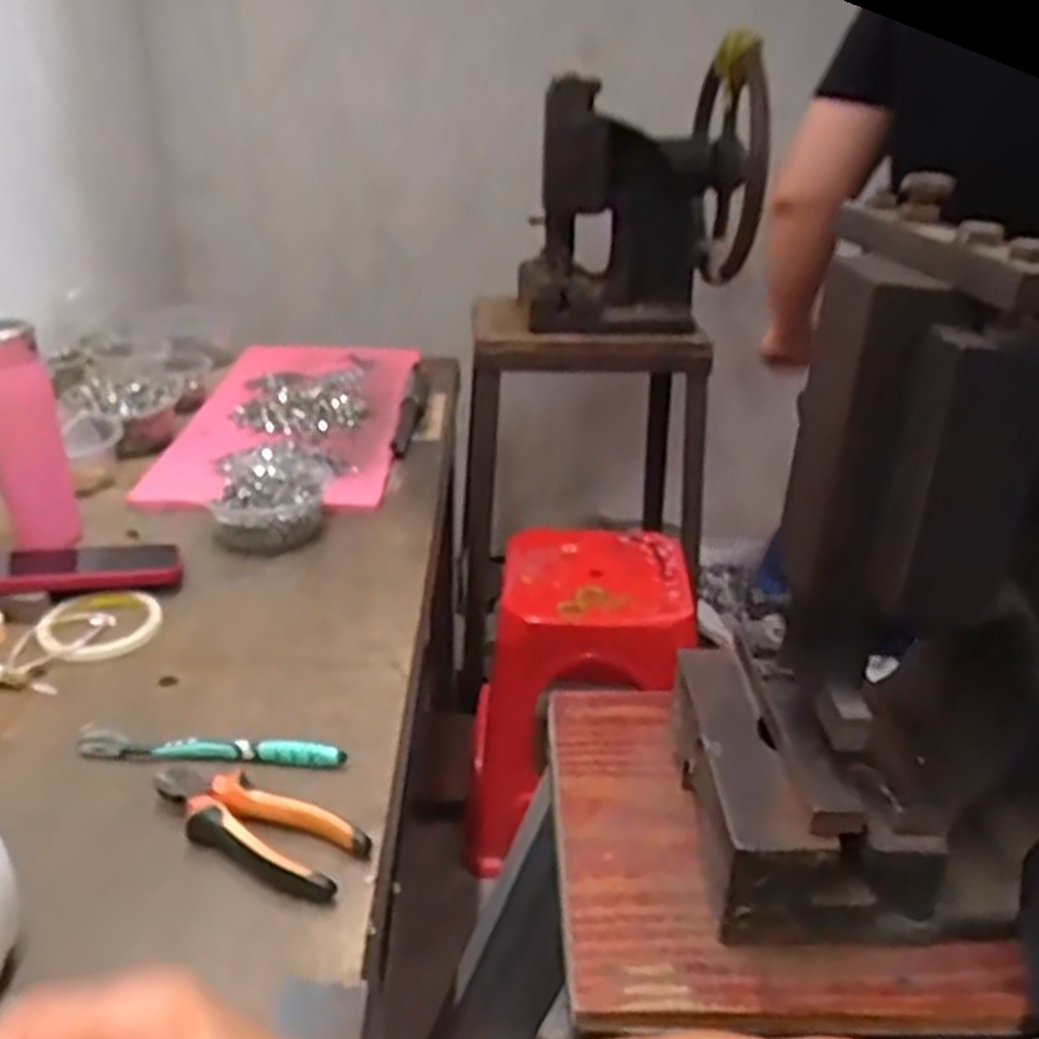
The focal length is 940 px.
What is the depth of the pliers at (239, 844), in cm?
59.5
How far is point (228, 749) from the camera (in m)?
0.652
